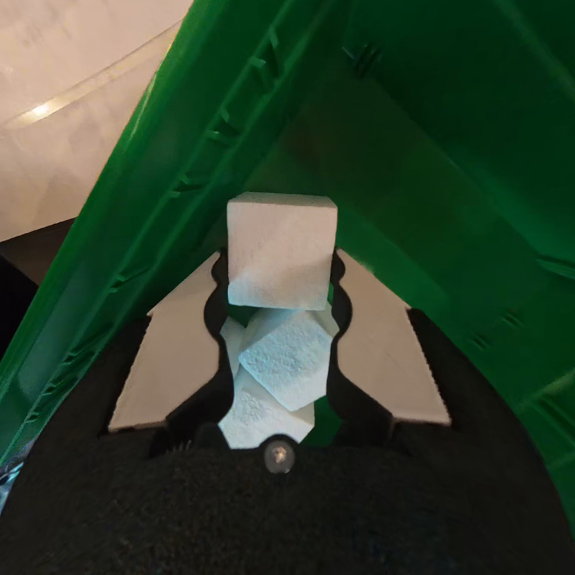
Which lies at a shorter distance from the camera: the point at (150, 380) or the point at (489, 114)?
Answer:
The point at (150, 380) sits closer.
Which lies at a shorter distance from the camera: the point at (396, 368) or the point at (519, 249)?
Answer:
The point at (396, 368) sits closer.
Which lies at a shorter distance from the camera: the point at (270, 157) or the point at (196, 289)?
Answer:
The point at (196, 289) sits closer.
Compute the depth of the point at (159, 335) in camera coordinates. [metres]
Answer:
0.082 m from the camera.
what is distance between the point at (270, 157) and the point at (150, 380)
[metres]
Answer:
My estimate is 0.129 m.
